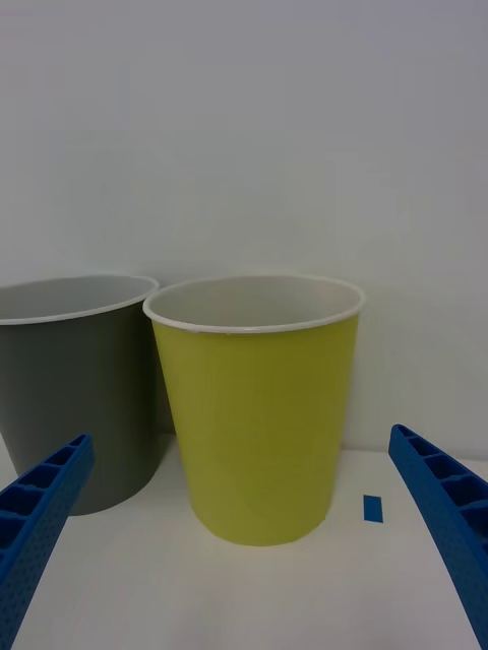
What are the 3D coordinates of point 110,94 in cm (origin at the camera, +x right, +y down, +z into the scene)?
(-14.3, -25.7, 43.6)

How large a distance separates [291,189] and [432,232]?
0.512 feet

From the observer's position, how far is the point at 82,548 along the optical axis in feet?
1.27

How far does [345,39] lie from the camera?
37.4cm

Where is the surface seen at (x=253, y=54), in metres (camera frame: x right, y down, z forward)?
(0.014, -0.273, 0.394)

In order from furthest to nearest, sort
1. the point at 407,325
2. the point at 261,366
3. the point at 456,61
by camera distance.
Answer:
the point at 407,325 → the point at 456,61 → the point at 261,366

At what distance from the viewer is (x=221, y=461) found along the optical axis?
1.147ft

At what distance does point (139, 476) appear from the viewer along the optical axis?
0.46 m

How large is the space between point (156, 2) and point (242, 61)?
105 millimetres

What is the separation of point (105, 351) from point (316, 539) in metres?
0.27

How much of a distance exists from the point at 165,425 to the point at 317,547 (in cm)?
27.4

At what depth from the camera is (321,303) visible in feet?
1.43

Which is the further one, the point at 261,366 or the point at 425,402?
the point at 425,402

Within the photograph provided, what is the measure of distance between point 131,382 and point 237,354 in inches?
6.38

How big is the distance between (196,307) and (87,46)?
1.003 ft

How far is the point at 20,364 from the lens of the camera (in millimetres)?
352

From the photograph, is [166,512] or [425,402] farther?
[425,402]

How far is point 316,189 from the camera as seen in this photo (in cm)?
42.6

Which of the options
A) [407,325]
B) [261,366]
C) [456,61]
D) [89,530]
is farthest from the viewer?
[407,325]

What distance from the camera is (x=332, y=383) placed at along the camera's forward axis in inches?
13.26

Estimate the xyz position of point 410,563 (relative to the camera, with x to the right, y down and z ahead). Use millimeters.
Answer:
(155, 214, 359)

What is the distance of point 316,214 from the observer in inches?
17.17

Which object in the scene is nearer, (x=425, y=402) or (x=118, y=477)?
(x=118, y=477)
